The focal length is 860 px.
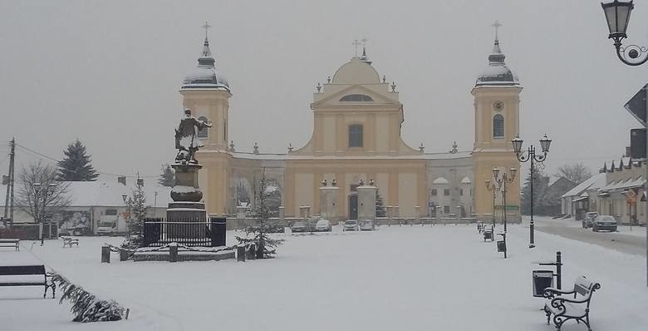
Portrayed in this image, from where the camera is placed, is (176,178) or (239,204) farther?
(239,204)

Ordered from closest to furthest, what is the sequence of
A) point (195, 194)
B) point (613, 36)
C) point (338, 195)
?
point (613, 36)
point (195, 194)
point (338, 195)

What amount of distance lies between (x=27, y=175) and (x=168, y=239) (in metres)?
46.2

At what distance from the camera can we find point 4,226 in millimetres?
45281

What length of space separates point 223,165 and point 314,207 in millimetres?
8314

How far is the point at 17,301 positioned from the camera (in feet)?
44.8

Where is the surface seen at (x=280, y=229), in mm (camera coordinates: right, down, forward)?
(-2505, 3650, 49594)

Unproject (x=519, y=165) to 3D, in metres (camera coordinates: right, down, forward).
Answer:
(15.01, -0.03, 66.25)

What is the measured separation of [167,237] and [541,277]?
48.7 ft

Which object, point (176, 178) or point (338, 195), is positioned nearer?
point (176, 178)

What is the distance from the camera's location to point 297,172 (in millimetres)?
71000

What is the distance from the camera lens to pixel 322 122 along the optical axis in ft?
234

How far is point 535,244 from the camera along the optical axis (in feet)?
95.5

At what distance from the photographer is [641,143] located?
10.6 meters

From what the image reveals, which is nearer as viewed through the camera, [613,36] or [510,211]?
[613,36]

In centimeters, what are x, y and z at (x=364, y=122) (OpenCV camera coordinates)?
(330, -351, 7081)

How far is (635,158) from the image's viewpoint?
1066 cm

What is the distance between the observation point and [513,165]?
214 ft

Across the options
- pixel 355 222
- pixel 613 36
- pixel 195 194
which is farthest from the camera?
pixel 355 222

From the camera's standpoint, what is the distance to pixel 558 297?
1051 cm

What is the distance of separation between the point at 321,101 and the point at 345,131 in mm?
3129

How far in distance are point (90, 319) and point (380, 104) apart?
6060 centimetres

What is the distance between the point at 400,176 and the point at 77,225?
25487 mm
